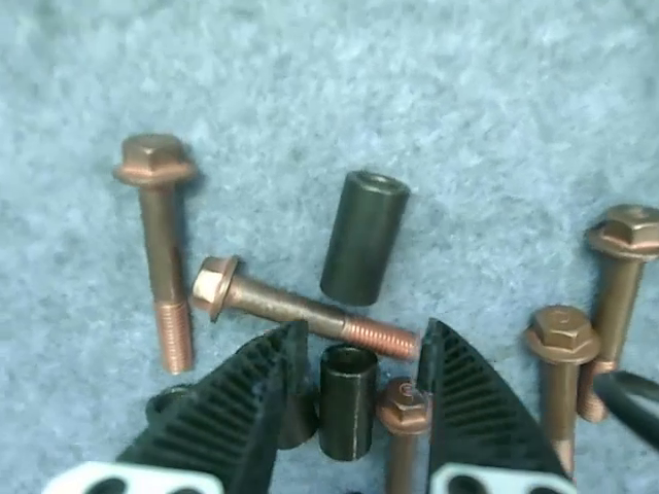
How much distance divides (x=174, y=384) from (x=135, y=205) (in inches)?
2.61

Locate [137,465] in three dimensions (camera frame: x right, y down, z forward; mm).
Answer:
(-35, 37, 79)

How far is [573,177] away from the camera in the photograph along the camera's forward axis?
0.130 m

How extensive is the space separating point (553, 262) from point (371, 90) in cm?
7.5

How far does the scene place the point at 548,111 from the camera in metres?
0.124

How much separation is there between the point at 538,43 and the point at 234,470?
11.8 cm

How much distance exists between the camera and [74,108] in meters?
0.129

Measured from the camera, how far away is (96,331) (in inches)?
6.19

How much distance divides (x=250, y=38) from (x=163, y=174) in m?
0.042

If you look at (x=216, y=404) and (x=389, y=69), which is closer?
(x=216, y=404)

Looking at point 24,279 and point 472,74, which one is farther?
point 24,279

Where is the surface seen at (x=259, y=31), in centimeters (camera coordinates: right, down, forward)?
(-2.1, -5.5, 11.9)

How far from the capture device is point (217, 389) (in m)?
0.098

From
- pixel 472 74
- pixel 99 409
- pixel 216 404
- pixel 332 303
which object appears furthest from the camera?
pixel 99 409

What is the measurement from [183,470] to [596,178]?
0.408ft

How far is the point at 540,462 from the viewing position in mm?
79

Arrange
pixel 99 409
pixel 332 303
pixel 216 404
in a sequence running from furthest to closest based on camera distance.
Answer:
1. pixel 99 409
2. pixel 332 303
3. pixel 216 404

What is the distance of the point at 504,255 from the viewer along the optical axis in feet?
0.461

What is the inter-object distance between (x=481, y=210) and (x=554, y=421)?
0.256 feet

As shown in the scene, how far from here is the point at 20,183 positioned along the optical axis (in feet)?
0.452

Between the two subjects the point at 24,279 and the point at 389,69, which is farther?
the point at 24,279

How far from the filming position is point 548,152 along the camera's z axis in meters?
0.128

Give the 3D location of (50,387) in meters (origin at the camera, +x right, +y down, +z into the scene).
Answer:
(-0.105, 0.050, 0.168)
